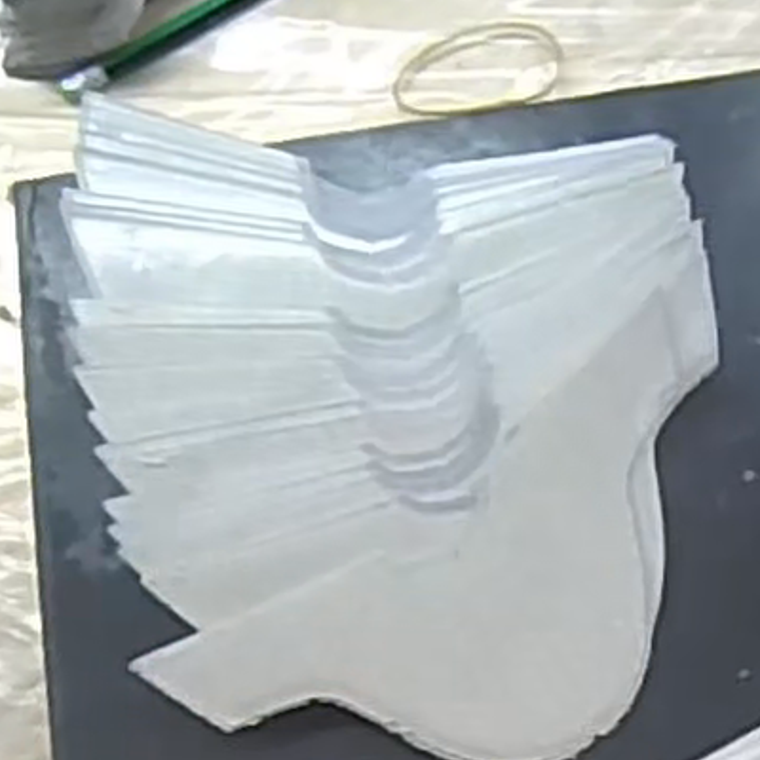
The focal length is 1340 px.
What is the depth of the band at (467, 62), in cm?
44.8
